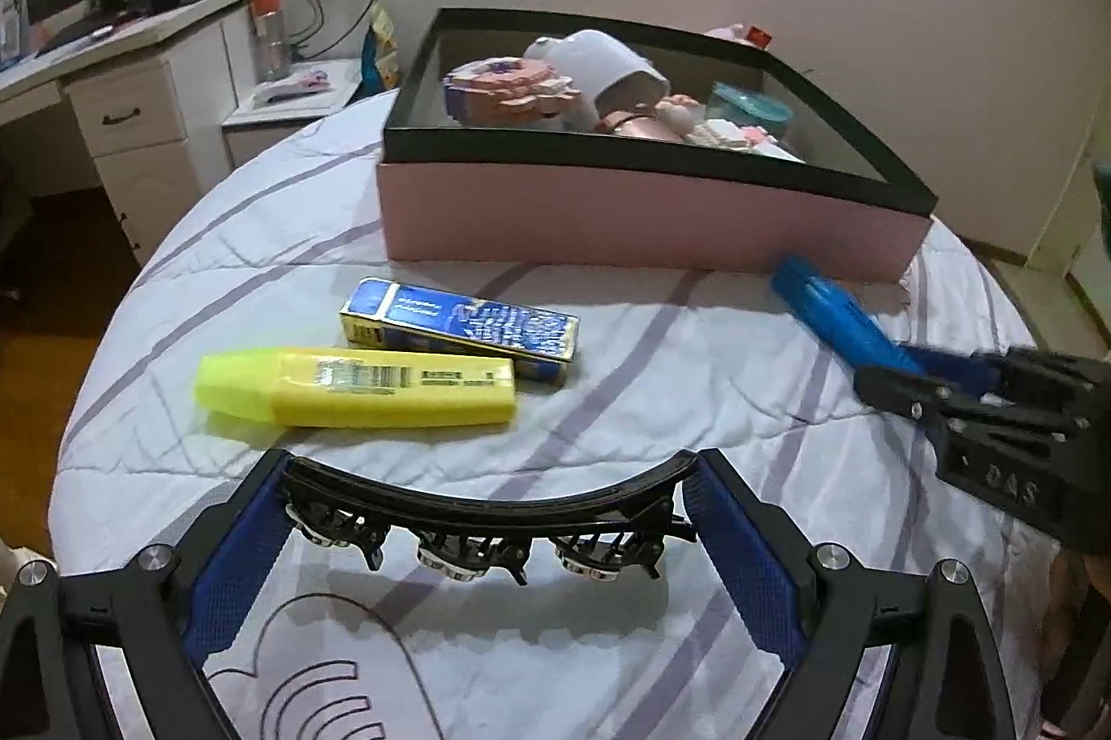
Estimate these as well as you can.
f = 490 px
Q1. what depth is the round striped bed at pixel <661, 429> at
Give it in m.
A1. 0.148

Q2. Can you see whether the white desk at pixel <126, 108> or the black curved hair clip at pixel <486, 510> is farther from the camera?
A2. white desk

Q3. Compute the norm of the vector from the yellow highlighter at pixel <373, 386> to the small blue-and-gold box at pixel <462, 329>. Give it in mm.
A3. 35

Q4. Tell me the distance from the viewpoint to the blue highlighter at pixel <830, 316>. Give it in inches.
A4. 6.9

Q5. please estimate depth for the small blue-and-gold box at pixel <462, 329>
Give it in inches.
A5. 6.3

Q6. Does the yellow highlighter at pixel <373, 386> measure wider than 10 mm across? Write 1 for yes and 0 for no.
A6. 1

